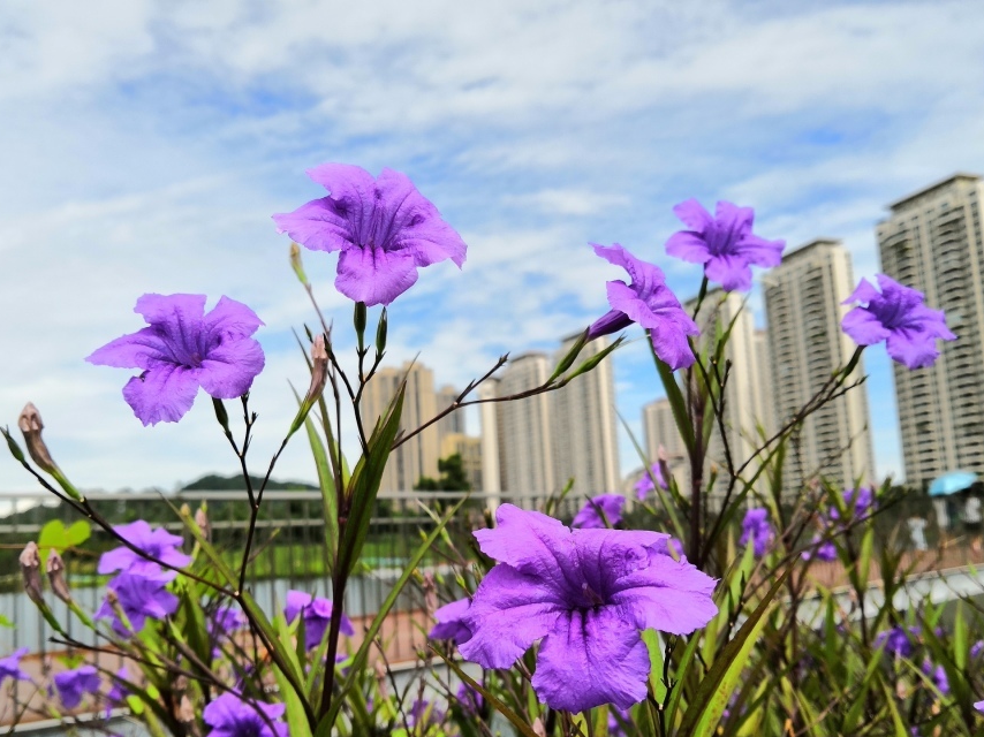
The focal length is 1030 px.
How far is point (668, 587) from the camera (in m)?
0.214
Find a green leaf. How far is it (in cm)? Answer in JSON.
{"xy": [714, 700], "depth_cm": 25.3}
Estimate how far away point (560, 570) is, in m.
0.221
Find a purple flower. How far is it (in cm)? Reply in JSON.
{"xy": [581, 605], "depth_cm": 22.1}
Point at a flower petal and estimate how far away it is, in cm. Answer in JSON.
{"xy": [592, 661], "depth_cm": 20.4}
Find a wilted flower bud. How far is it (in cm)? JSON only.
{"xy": [318, 366], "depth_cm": 25.9}
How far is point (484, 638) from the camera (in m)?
0.209
